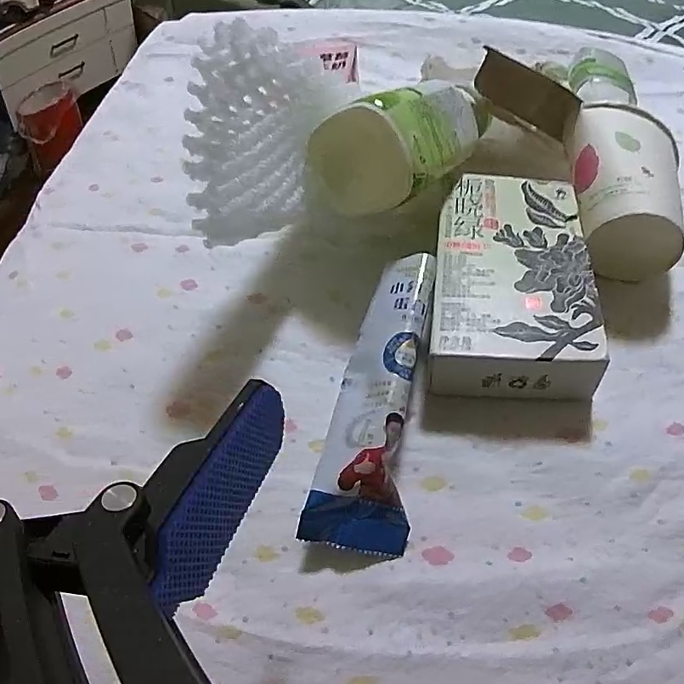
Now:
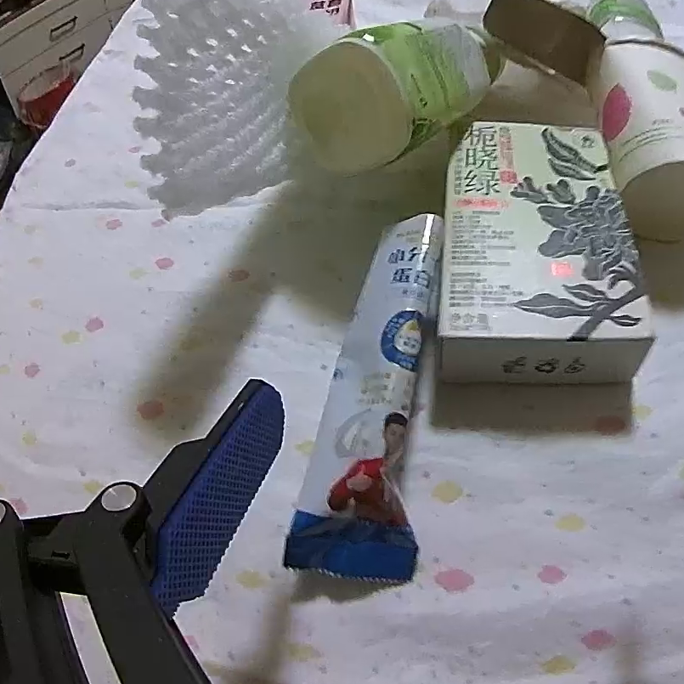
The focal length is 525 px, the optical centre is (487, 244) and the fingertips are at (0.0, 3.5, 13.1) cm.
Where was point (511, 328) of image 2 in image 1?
[489, 349]
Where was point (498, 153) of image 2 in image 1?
[483, 203]
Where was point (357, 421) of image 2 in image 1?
[363, 419]
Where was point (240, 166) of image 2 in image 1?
[269, 207]
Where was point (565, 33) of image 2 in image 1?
[546, 98]
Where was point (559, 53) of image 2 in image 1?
[540, 113]
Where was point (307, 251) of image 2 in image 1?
[316, 281]
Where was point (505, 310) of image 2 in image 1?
[486, 334]
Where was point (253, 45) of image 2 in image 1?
[280, 102]
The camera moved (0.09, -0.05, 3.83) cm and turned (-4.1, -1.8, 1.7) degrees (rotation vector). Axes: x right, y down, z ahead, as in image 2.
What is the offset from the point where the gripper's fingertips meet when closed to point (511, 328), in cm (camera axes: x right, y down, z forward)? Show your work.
Match in image 1: (489, 349)
Lens distortion: small
Without the rotation = (489, 349) rotated by (4.1, 1.8, -1.7) degrees = (508, 310)
Shift in y = 310 - 328 = -18 px
Pixels from centre = 310 - 244 = 66 px
Depth = (focal length * move down - pixels from centre * move ahead) / shift = (525 * (-0.05) - 66 * 3.83) / (-18) = (-26.25 - 252.78) / (-18) = -279.03 / (-18) = 15.5 cm
Right of the camera = (x - centre x) * depth / focal length = (511 - 487) * 15.5 / 525 = 0.7 cm
Down from the camera = (y - centre y) * depth / focal length = (328 - 244) * 15.5 / 525 = 2.5 cm
Offset = (right, down, depth) - fingertips = (0.7, 2.5, 15.5) - (0.0, 3.5, 13.1) = (0.7, -1.0, 2.4) cm
If I closed now, would that point be between the fingertips? no
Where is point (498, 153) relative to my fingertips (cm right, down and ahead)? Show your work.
Match in image 1: (483, 203)
Lens distortion: small
Without the rotation = (483, 203) rotated by (4.1, 1.8, -1.7) degrees = (498, 165)
Shift in y = 165 - 153 = 12 px
Pixels from centre = 165 - 244 = -79 px
Depth = (focal length * move down - pixels from centre * move ahead) / shift = (525 * (-0.05) - (-79) * 3.83) / 12 = (-26.25 - (-302.57)) / 12 = 276.32 / 12 = 23.0 cm
Right of the camera = (x - centre x) * depth / focal length = (498 - 487) * 23.0 / 525 = 0.5 cm
Down from the camera = (y - centre y) * depth / focal length = (153 - 244) * 23.0 / 525 = -4.0 cm
Offset = (right, down, depth) - fingertips = (0.5, -4.0, 23.0) - (0.0, 3.5, 13.1) = (0.5, -7.5, 9.9) cm
If I closed now, would that point be between the fingertips? no
